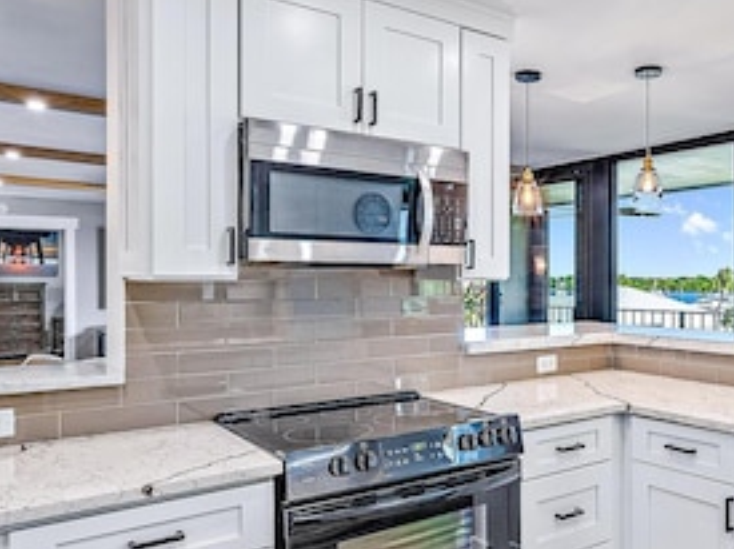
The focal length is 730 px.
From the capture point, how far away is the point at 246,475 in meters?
1.93

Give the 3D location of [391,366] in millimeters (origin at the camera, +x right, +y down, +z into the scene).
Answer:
(119, 367, 2919)

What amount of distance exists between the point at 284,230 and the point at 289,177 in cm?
17

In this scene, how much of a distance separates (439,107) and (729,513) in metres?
1.74

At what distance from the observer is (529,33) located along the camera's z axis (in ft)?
10.3

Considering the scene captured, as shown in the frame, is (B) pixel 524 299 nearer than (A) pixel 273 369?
No

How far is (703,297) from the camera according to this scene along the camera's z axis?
211 inches

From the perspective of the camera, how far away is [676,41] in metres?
3.08

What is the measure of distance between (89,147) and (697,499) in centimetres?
551

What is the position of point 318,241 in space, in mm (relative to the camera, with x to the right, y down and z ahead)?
(-130, -104, 2430)

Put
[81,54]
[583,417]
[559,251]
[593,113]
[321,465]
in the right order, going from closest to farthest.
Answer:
[321,465] < [583,417] < [81,54] < [593,113] < [559,251]

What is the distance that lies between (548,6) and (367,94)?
0.86 metres

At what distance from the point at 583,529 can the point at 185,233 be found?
66.4 inches

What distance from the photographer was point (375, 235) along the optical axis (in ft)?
8.31

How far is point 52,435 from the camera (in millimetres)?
2381

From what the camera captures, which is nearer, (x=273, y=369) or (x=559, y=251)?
(x=273, y=369)

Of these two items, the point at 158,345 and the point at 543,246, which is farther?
the point at 543,246

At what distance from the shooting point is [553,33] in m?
3.11

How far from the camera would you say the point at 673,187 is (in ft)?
19.1

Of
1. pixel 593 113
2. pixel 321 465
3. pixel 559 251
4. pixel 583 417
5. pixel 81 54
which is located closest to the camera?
pixel 321 465

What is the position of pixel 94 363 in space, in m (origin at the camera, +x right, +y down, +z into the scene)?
(-0.85, 0.30, 2.61)

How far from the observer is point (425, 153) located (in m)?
2.62

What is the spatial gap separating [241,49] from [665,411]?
1835mm
